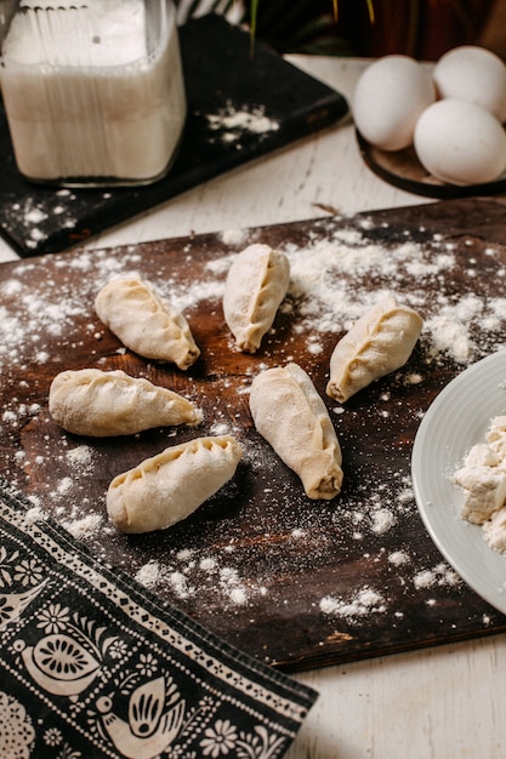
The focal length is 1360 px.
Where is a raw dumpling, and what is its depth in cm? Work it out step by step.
Position in the image: (114, 404)
Opposite edges: (50, 398), (198, 411)
Apparent span = √((198 − 50)² + (411 − 398)²) = 149 px
Physical span ≈ 7.4 cm
Distance = focal length × physical span ÷ apparent span = 1360 × 7.4 ÷ 149 = 67.5 cm
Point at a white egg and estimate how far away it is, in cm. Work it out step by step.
Position in the image: (391, 101)
Opposite edges: (375, 144), (408, 56)
Apparent span = √((408 − 375)² + (144 − 56)²) = 94 px
Physical span ≈ 5.8 cm
Distance = focal length × physical span ÷ apparent span = 1360 × 5.8 ÷ 94 = 83.9 cm
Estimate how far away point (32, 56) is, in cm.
77.6
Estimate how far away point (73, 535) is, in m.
0.645
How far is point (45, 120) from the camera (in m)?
0.795
